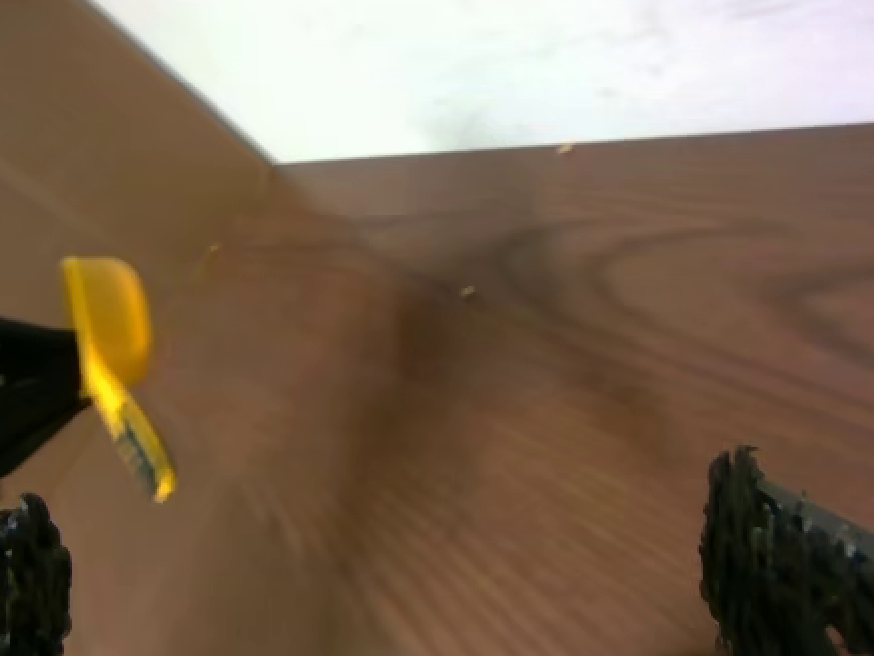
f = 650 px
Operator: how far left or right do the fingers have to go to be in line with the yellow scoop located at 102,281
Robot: 0.118 meters left
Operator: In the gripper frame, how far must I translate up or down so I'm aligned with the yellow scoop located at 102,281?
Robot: 0.035 meters down
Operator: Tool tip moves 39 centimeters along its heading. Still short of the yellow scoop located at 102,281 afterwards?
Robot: no
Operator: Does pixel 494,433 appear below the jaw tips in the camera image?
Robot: no
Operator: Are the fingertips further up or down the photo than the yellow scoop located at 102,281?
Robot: down
